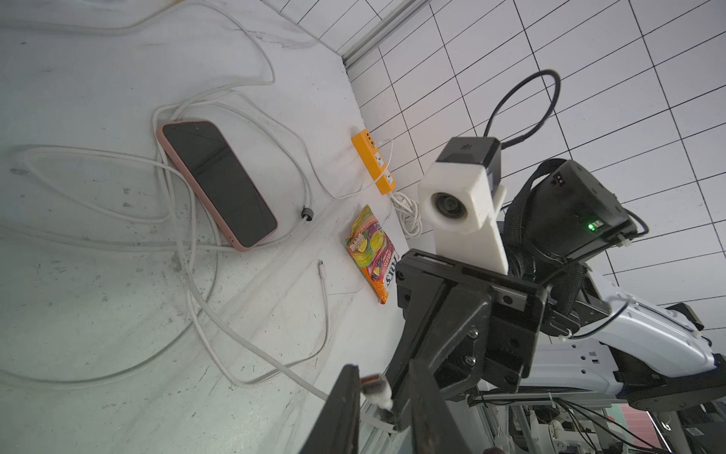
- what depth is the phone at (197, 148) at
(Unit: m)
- 0.284 m
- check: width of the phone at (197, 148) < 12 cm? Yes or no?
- yes
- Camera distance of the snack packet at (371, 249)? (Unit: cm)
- 50.8 cm
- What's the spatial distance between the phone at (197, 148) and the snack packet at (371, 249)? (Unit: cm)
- 32.2 cm
